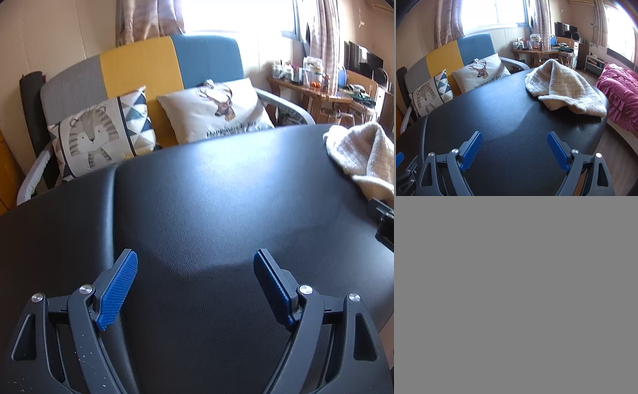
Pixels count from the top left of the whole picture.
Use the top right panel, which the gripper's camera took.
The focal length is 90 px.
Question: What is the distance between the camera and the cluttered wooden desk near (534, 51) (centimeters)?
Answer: The camera is 109.0 centimeters from the cluttered wooden desk near (534, 51).

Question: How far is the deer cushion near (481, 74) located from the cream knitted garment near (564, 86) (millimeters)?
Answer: Roughly 694 millimeters in a straight line.

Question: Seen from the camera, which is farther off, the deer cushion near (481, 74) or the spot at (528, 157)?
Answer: That would be the deer cushion near (481, 74).

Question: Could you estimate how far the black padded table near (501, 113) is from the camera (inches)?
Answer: The black padded table near (501, 113) sits about 12.6 inches away.

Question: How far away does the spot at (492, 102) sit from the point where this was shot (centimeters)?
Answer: Depth: 36.9 centimeters.

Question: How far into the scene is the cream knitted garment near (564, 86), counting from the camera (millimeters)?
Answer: 331 millimeters, roughly.

